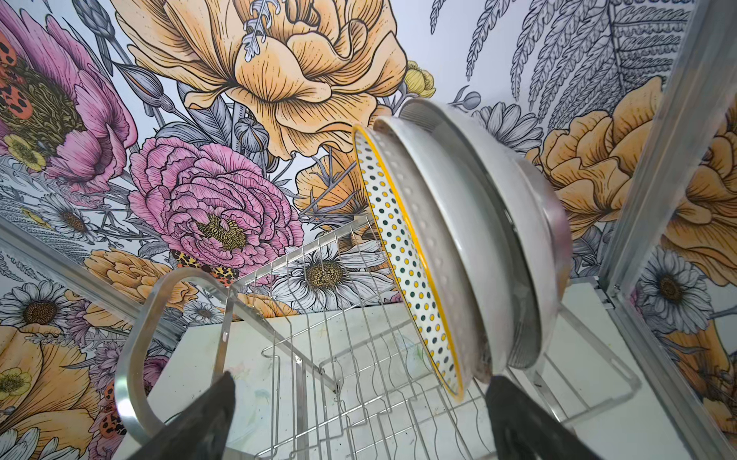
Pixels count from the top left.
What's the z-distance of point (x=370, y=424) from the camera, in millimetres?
479 mm.

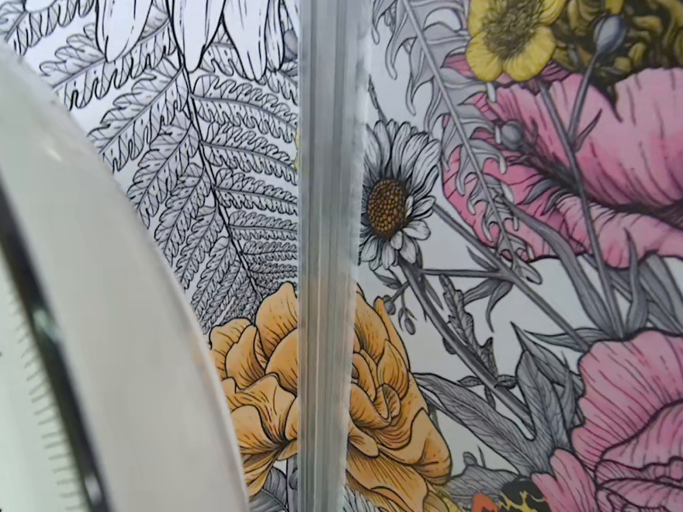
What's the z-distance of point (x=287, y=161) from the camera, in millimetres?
431 mm.

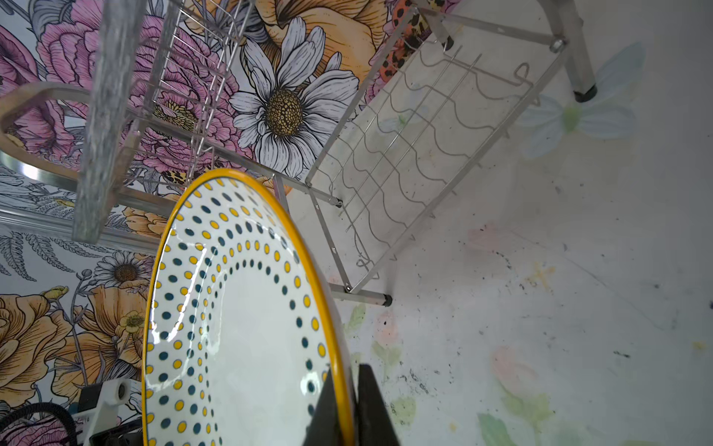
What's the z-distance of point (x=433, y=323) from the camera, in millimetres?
311 mm.

